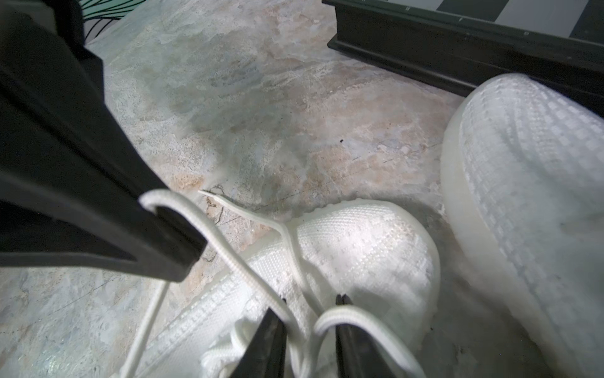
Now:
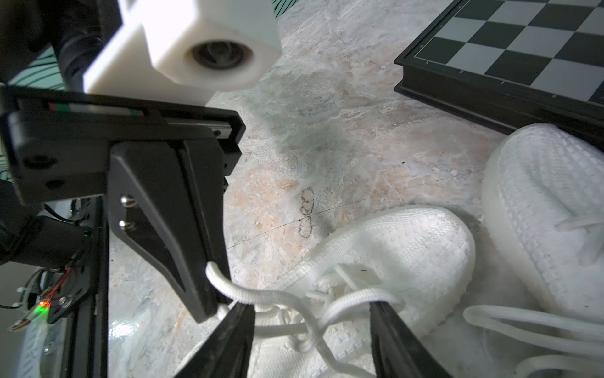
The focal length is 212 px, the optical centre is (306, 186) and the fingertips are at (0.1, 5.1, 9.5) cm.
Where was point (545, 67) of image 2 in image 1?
out of view
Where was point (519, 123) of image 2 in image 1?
[480, 79]
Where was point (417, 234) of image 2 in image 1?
[359, 250]
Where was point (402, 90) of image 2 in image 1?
[338, 45]
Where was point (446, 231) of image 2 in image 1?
[397, 244]
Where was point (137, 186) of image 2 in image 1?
out of view
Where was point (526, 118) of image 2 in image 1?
[489, 72]
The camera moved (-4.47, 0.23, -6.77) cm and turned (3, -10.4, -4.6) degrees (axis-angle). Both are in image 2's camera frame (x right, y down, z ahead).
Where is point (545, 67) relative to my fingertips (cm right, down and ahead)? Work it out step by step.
In image 1: out of view, so can't triangulate
Depth by eye ≈ 17.9 cm
Right of the camera ≈ 20.2 cm
Down from the camera ≈ -9.4 cm
From the fingertips = (right, down, depth) - fingertips = (20.2, -9.4, 17.9) - (0.1, 5.1, 9.5) = (20.1, -14.5, 8.4) cm
Would closing now pinch that exact spot? no
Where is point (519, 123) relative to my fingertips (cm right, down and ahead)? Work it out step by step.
In image 1: (480, 79)
Lens distortion: small
With the camera's turn undone = (480, 79) rotated by (-3, 10.4, 4.6) degrees = (560, 91)
Parallax in x = 560 - 519 = 41 px
Pixels from centre = 560 - 306 = 254 px
Depth = (focal length · move right - pixels from centre · move ahead) / parallax = (212 · (-4.47) - 254 · (-6.77)) / 41 = (-947.64 - (-1719.58)) / 41 = 771.94 / 41 = 18.8 cm
Right of the camera ≈ 18.9 cm
Down from the camera ≈ -5.2 cm
From the fingertips = (right, down, depth) - fingertips = (18.9, -5.2, 18.8) - (0.1, 5.1, 9.5) = (18.8, -10.3, 9.3) cm
Would closing now pinch that exact spot? no
